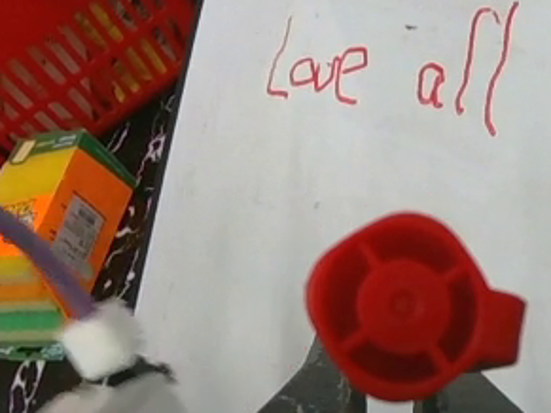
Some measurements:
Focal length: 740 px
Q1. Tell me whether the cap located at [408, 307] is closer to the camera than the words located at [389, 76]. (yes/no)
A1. Yes

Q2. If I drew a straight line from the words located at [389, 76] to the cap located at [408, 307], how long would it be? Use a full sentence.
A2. The segment joining the words located at [389, 76] and the cap located at [408, 307] has a length of 295 mm.

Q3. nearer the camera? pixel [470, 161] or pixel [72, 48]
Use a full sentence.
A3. Measured from the camera, the closer of pixel [470, 161] and pixel [72, 48] is pixel [470, 161].

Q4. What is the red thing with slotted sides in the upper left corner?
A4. A plastic basket

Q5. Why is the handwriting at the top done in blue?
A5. The handwriting is actually red, not blue.

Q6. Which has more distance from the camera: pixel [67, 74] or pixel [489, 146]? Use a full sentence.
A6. Between pixel [489, 146] and pixel [67, 74], the object deeper in the scene is pixel [67, 74].

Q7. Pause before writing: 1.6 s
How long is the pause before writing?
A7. 1.6 s

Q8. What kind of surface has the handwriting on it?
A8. A whiteboard

